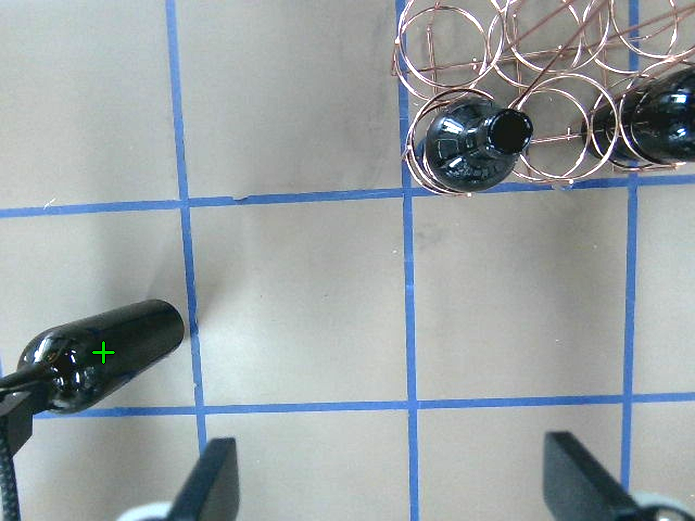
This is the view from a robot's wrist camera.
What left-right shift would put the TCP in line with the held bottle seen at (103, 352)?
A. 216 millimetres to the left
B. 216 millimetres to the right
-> A
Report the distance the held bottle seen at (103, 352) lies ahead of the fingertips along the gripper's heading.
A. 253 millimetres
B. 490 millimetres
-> A
